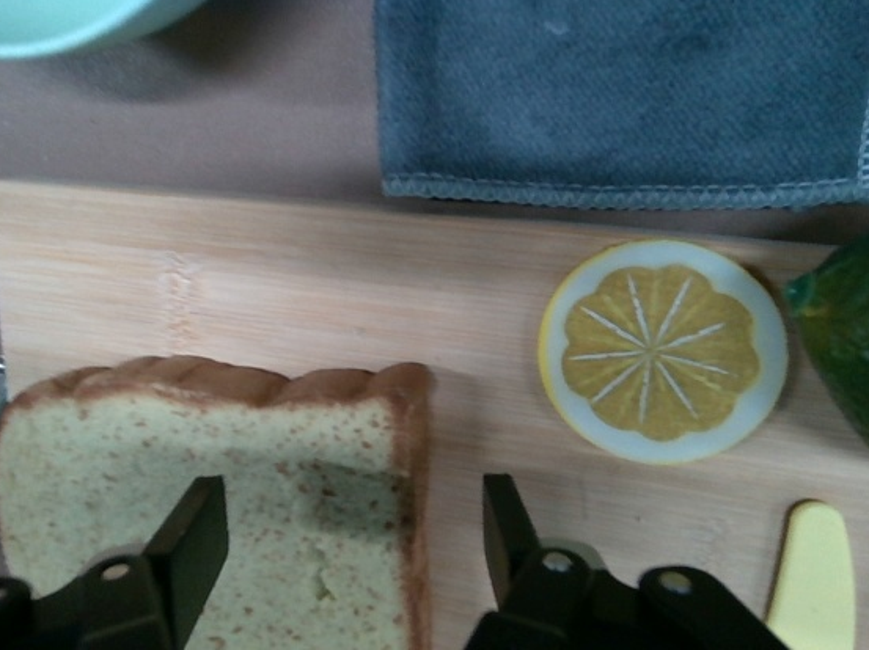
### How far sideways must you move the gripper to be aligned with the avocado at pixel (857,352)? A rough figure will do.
From here, 4in to the right.

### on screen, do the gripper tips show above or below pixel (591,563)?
In the image, the gripper tips are above pixel (591,563).

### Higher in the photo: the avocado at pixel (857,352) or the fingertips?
The avocado at pixel (857,352) is higher in the photo.

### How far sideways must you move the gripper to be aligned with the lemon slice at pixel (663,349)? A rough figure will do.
From here, 3in to the right.

